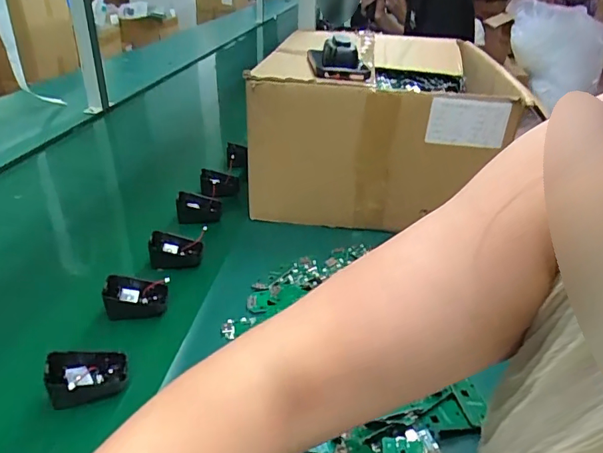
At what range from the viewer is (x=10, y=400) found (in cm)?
68.7

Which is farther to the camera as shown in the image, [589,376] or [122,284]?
[122,284]

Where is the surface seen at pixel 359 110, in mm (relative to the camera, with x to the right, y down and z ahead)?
(81, -161, 653)

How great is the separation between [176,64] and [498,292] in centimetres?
177.4

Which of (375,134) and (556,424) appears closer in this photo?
(556,424)

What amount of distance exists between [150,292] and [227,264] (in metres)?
0.13

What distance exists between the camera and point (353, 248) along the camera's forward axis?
65.5cm

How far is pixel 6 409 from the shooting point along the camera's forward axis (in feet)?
2.23

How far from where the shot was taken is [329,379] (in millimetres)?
234

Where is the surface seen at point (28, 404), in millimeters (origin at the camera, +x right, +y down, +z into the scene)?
(-407, 264, 697)

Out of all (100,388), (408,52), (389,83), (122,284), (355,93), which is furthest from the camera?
(408,52)

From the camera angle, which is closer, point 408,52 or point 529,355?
point 529,355

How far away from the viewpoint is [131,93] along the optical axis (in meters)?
1.52

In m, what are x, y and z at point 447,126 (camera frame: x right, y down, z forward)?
(0.193, -0.132, 0.618)

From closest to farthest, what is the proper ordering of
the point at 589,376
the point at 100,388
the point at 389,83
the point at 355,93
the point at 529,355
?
the point at 589,376 < the point at 529,355 < the point at 100,388 < the point at 355,93 < the point at 389,83

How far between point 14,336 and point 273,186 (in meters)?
0.47

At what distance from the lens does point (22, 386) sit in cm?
70.4

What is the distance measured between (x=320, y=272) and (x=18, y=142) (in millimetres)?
1053

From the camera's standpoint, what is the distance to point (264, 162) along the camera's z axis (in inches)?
26.49

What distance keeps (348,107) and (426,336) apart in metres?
0.46

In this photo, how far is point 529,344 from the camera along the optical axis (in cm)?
23.4

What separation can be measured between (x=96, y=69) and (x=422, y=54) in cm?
72.8

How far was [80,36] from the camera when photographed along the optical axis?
3.287ft
